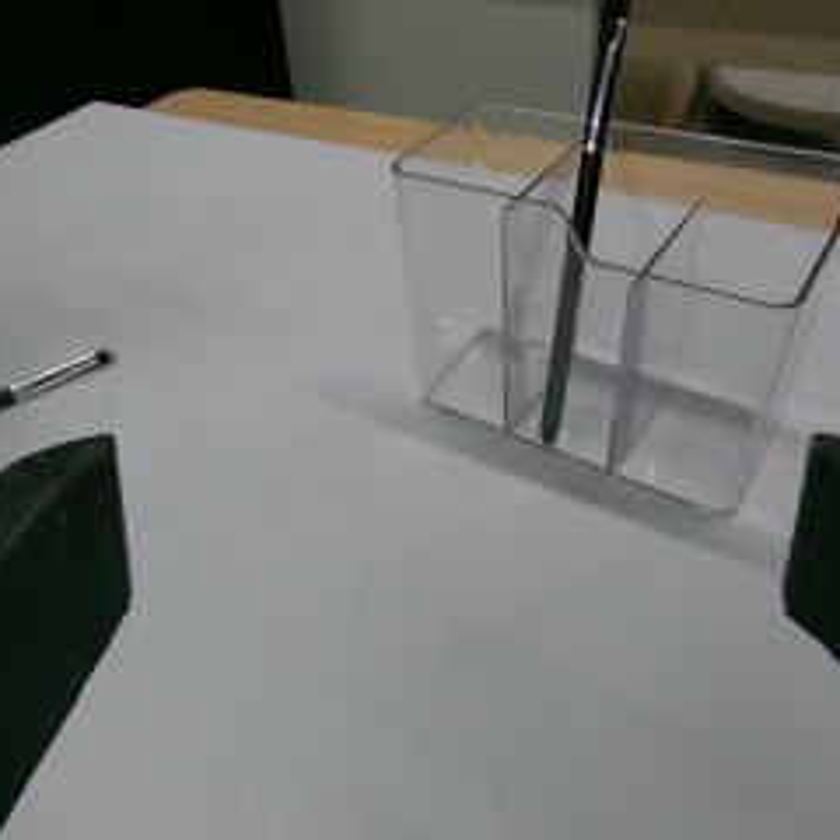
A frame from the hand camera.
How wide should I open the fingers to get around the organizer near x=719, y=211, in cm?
12.5 cm

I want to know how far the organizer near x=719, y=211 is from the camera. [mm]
247 mm

